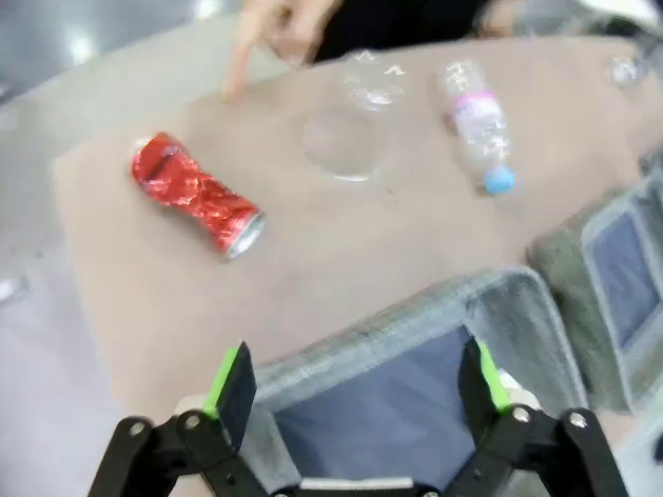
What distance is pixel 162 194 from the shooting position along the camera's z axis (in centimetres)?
29.8

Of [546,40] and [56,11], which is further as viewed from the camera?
[56,11]

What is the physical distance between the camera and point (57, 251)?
1.070m

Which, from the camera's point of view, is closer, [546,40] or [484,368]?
[484,368]

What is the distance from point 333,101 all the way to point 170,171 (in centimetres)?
19.6

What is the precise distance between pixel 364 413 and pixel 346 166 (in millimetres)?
237

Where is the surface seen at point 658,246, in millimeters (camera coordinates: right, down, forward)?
(498, -4, 429)

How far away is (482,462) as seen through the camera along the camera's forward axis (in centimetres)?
7.6

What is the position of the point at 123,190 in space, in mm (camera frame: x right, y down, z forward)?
(-200, -57, 329)

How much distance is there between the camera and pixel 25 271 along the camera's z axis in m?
1.023

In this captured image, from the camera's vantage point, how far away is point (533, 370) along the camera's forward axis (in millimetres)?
325

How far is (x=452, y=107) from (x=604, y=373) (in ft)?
1.123

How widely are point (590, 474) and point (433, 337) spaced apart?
11.14 inches

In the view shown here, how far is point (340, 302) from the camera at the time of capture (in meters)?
0.343

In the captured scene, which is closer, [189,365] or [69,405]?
[189,365]

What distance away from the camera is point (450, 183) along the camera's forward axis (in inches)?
15.75

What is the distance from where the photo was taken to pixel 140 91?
130.4 cm

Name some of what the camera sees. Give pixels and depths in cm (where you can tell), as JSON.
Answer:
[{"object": "crushed red can", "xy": [194, 194], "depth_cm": 29.6}, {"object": "clear plastic cup", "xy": [351, 125]}, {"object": "bare table", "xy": [340, 249], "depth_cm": 35.6}, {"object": "blue-capped plastic bottle", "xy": [476, 115], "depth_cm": 37.9}]
